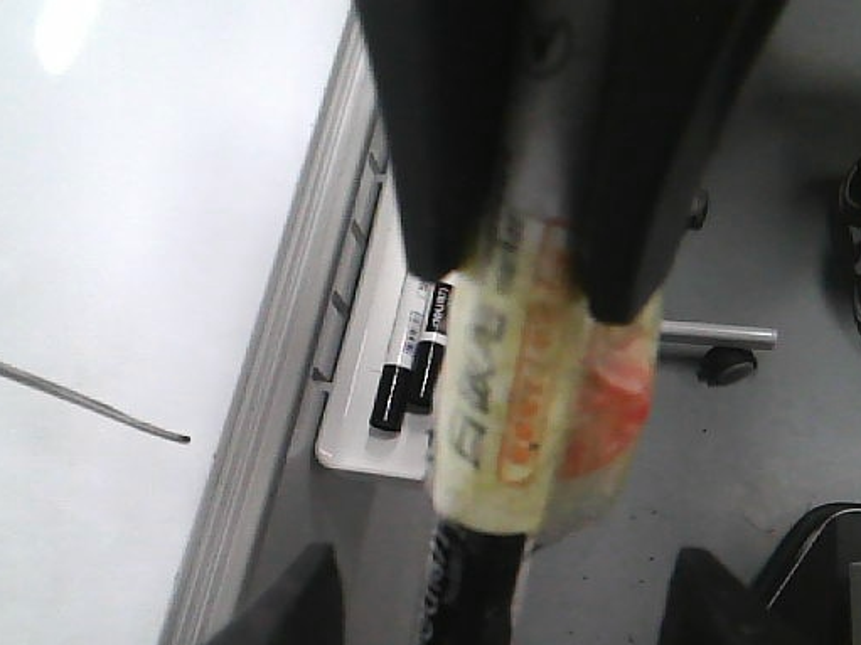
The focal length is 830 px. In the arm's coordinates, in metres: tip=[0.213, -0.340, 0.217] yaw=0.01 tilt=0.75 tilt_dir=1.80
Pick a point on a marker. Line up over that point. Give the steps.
Marker: pixel (470, 623)
Spot straight below the gripper: (500, 604)
Error right in the image ≈ -0.003 m
Error up in the image ≈ -0.003 m
Image right, in the arm's axes = (cos(yaw), sin(yaw)) = (cos(0.01), sin(0.01)) = (1.000, 0.010)
Image up, in the arm's axes = (-sin(yaw), cos(yaw)) = (-0.010, 1.000)
Move = error right × image right + error up × image up = -0.003 × (1.000, 0.010) + (-0.003) × (-0.010, 1.000) = (-0.003, -0.003) m
Goal = tip + move = (0.213, -0.340) + (-0.003, -0.003) = (0.210, -0.343) m
Length of the move = √((-0.003)² + (-0.003)²) = 0.004 m
Lined up already (within 0.02 m)? 0.004 < 0.02, so yes
